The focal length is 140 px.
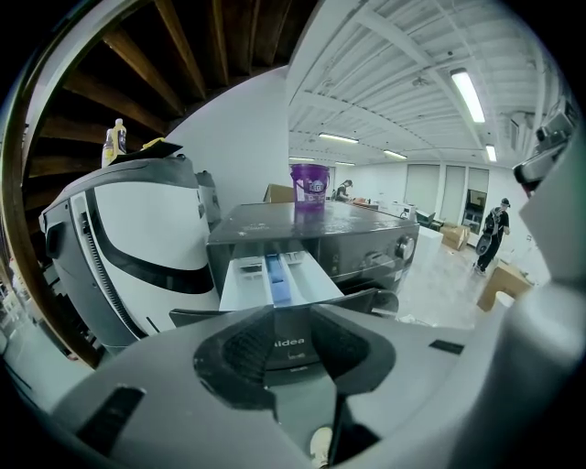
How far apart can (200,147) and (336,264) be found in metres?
1.74

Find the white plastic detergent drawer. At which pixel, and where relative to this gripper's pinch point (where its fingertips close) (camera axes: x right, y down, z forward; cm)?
(241, 284), offset (-8.3, 1.7, 8.1)

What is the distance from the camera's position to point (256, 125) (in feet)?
4.26

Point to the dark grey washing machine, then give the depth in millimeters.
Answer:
(366, 241), 291 millimeters

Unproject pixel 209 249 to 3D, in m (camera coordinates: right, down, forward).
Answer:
(-0.150, 0.024, 0.229)

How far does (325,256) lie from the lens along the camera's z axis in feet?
0.89

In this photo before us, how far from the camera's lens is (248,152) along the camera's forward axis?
137.5cm

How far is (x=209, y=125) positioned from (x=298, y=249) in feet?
5.79

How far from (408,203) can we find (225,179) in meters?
6.27

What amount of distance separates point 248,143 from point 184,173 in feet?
4.10

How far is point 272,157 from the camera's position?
1.49 metres

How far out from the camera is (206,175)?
1.03 m

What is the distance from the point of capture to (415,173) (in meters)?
4.04

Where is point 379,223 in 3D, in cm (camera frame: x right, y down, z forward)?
(25.2, -3.9, 35.7)

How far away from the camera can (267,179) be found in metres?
1.56

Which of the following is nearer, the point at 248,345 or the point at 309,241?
the point at 248,345

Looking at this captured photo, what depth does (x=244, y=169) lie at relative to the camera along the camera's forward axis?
4.643 feet

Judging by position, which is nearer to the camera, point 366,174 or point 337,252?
point 337,252

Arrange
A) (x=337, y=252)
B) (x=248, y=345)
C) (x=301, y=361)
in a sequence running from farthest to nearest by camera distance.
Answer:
(x=337, y=252)
(x=301, y=361)
(x=248, y=345)
